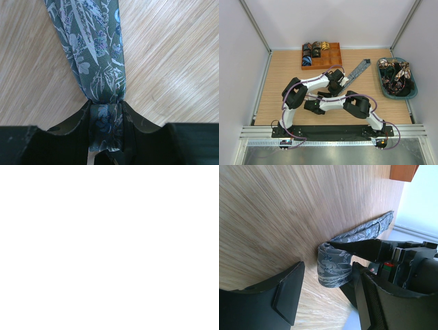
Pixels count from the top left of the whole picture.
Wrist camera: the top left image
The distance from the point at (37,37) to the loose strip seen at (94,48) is 4.8 centimeters.
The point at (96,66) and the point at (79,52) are 1.8 centimeters apart.
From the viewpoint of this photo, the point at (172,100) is 16.7 centimeters away.
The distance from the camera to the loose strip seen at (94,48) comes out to 11.1 centimeters.
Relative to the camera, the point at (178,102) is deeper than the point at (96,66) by 5.4 centimeters.
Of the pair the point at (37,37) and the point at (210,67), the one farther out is the point at (210,67).
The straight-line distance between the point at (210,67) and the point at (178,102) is 5.4 centimeters.
